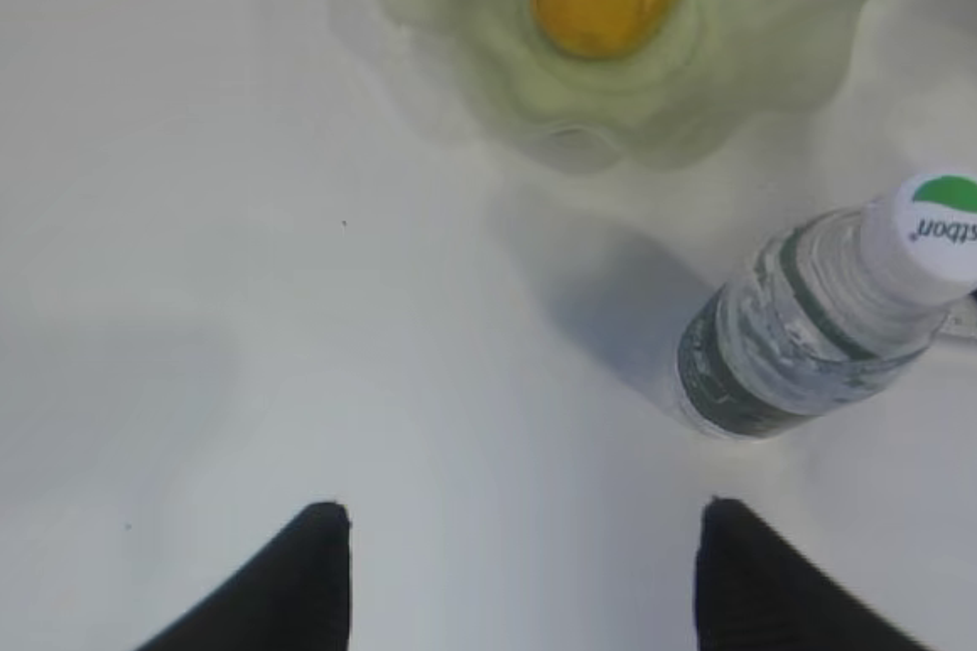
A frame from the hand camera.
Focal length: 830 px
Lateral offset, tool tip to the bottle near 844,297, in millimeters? right by 88 mm
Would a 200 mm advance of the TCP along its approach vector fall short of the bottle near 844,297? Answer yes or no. no
